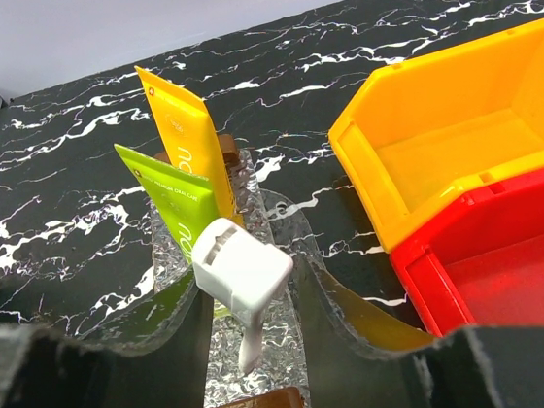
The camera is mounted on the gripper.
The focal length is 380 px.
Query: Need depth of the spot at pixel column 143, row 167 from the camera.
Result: 15.1 centimeters
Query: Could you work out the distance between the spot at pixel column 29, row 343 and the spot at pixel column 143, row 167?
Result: 12.3 centimeters
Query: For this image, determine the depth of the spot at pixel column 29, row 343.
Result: 3.4 centimeters
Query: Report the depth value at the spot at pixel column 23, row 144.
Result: 43.2 centimeters
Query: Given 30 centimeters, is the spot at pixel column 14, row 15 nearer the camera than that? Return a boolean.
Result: False
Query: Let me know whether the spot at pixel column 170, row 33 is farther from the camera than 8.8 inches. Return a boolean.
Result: True
